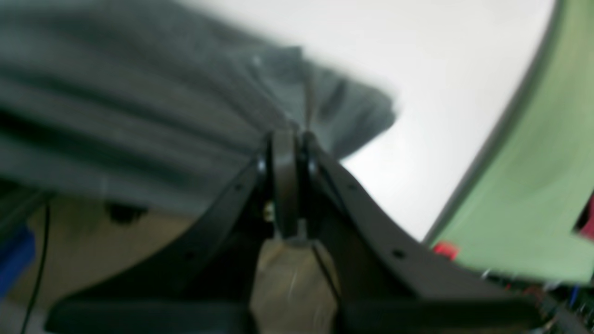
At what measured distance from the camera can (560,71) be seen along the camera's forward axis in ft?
0.72

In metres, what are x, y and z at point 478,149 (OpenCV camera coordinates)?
(0.164, -0.016, 0.230)

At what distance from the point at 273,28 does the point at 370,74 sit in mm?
73

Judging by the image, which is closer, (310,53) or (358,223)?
(358,223)

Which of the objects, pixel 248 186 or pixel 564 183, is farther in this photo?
pixel 564 183

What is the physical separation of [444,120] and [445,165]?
4.3 cm

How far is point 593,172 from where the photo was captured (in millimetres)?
281

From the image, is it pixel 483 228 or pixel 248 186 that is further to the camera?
pixel 483 228

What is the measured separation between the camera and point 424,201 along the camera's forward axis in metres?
0.24

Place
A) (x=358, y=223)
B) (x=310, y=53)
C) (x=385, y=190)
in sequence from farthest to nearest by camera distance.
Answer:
(x=385, y=190) → (x=310, y=53) → (x=358, y=223)

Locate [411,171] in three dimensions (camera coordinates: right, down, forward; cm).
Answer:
(9.9, 0.4, 22.1)

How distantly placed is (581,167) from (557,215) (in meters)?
0.06

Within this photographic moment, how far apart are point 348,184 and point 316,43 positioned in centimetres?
11.5

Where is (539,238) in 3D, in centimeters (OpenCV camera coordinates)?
(28.9, 8.5, 30.1)

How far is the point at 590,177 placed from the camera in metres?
0.28

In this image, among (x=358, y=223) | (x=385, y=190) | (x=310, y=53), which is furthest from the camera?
(x=385, y=190)

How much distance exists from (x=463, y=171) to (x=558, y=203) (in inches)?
6.21

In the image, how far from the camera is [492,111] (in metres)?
0.22

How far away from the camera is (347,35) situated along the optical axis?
0.17 metres

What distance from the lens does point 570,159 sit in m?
0.27

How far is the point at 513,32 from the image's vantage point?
0.643 ft

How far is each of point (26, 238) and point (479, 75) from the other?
0.52 meters

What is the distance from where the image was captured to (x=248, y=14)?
14.8 cm
